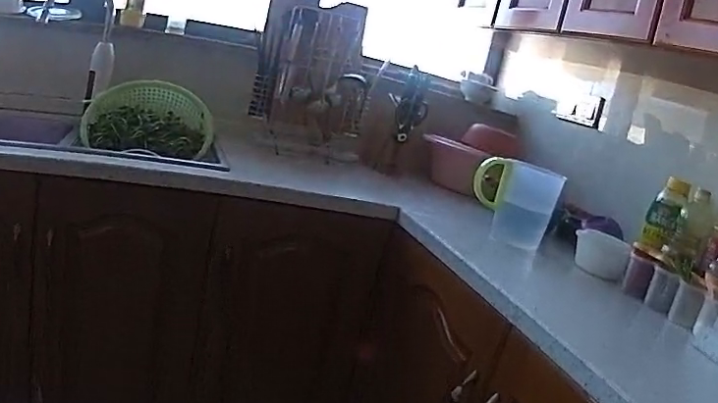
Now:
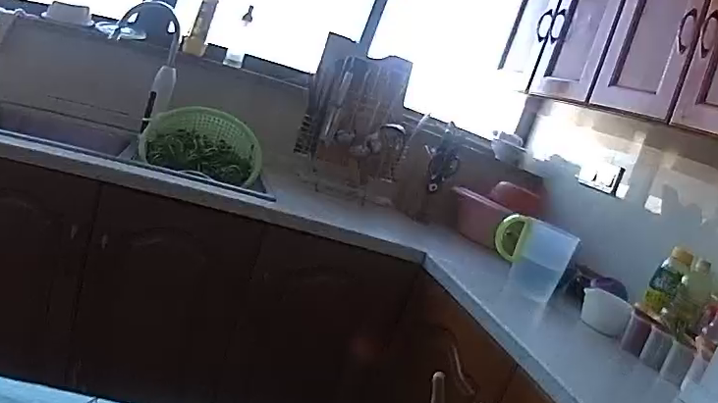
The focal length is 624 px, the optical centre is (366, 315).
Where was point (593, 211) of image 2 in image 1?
[576, 146]
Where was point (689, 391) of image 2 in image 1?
[702, 336]
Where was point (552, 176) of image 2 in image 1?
[527, 114]
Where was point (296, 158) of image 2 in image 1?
[250, 121]
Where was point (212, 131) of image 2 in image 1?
[158, 104]
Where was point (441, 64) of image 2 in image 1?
[398, 7]
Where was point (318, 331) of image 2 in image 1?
[292, 305]
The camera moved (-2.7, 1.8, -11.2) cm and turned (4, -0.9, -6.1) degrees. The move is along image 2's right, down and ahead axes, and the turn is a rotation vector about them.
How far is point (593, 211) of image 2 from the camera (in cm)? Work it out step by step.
Match in image 1: (576, 146)
Lens distortion: too large to triangulate
Estimated depth ~ 171.7 cm
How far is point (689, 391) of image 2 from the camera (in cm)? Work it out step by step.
Match in image 1: (702, 336)
Lens distortion: too large to triangulate
Estimated depth ~ 101.8 cm
